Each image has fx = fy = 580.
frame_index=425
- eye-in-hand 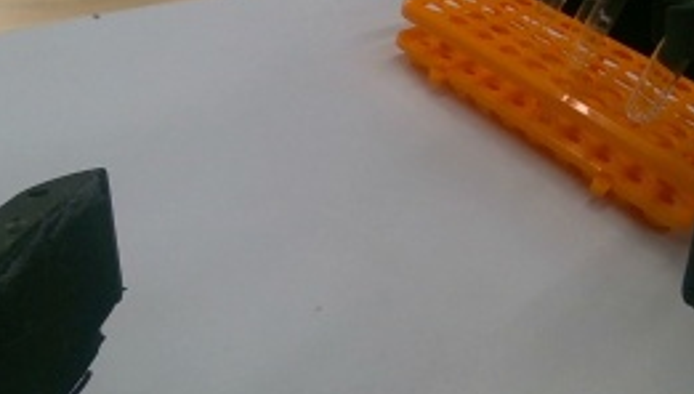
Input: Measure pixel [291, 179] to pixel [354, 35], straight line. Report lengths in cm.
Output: 19
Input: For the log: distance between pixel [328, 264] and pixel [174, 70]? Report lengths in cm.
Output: 18
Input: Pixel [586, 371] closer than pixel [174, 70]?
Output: yes
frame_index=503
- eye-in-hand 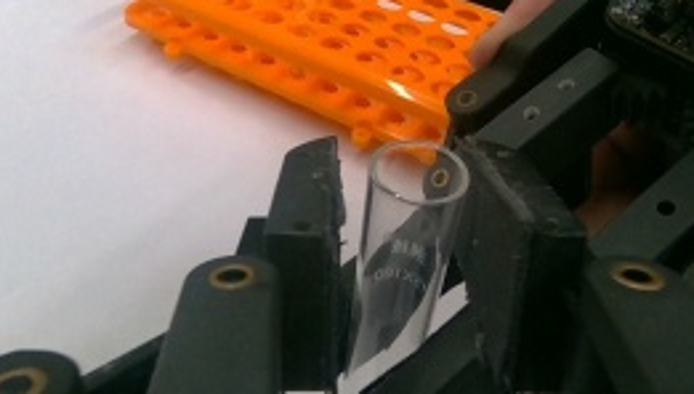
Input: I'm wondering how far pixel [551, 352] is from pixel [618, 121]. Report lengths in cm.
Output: 7
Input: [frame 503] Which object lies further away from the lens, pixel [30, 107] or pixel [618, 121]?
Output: pixel [30, 107]
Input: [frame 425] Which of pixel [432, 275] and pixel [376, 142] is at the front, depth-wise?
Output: pixel [432, 275]
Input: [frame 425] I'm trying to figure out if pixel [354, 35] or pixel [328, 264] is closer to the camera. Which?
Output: pixel [328, 264]
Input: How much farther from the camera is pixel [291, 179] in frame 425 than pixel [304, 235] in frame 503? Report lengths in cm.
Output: 25
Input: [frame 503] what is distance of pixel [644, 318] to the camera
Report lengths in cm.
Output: 6
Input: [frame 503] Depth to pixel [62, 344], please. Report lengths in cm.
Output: 22
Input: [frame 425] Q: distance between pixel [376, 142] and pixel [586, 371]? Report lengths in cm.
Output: 18
